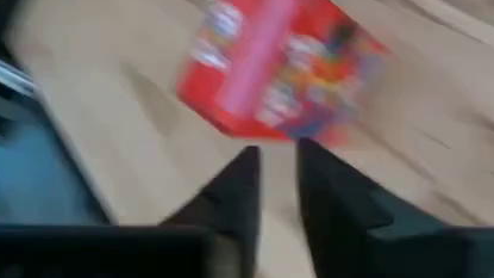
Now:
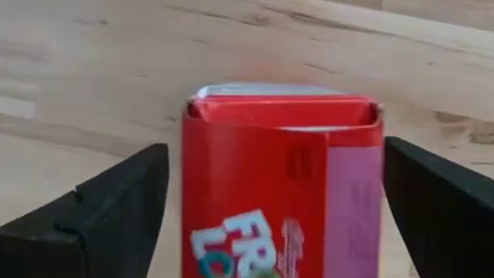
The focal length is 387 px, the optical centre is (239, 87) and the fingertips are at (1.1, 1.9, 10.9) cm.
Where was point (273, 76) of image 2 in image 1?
[366, 37]
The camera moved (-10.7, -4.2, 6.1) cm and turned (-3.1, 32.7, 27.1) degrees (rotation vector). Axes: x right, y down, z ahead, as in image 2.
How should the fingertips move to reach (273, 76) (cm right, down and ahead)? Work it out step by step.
Same point in image 1: (366, 37)
Lens distortion: small
With the camera's turn undone = (366, 37) rotated by (3.1, -32.7, -27.1) degrees = (104, 16)
Disparity in x = 104 - 273 = -169 px
Pixels from centre = 104 - 239 = -135 px
Depth = (focal length * move right - pixels from centre * move ahead) / disparity = (387 * (-10.7) - (-135) * 6.1) / (-169) = (-4140.9 - (-823.5)) / (-169) = -3317.4 / (-169) = 19.6 cm
Right of the camera = (x - centre x) * depth / focal length = (273 - 239) * 19.6 / 387 = 1.7 cm
Down from the camera = (y - centre y) * depth / focal length = (76 - 87) * 19.6 / 387 = -0.6 cm
Offset = (right, down, depth) - fingertips = (1.7, -0.6, 19.6) - (1.1, 1.9, 10.9) = (0.6, -2.5, 8.7) cm
Would closing now pinch that exact spot? no
